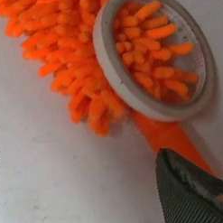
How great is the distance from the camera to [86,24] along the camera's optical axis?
230mm

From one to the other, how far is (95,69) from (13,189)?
101 millimetres

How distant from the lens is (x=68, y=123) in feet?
0.836

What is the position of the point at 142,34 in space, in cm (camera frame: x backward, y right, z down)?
(-23.5, 2.0, -5.0)

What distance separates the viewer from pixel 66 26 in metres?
0.225

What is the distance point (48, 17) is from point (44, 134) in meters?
0.081

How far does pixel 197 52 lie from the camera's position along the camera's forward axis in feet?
0.852

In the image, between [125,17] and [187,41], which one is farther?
[187,41]

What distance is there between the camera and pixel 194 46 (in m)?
0.261

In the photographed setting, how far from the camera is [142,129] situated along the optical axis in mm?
236

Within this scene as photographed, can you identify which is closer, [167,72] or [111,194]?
[167,72]

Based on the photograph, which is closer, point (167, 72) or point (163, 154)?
point (163, 154)

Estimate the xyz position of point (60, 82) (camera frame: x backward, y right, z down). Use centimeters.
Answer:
(-23.3, -3.4, -1.9)

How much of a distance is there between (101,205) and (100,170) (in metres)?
0.024

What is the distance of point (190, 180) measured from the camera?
0.362 ft

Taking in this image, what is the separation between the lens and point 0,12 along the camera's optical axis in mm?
258

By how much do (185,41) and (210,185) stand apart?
0.581ft
